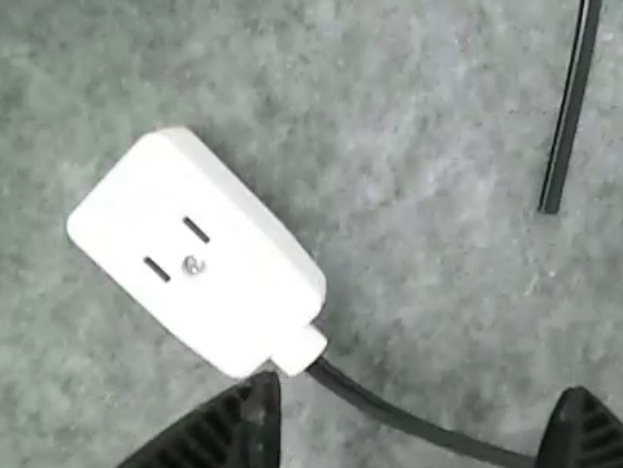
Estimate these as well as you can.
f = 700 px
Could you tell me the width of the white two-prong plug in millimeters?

About 32 millimetres

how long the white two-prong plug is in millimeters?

About 58 millimetres

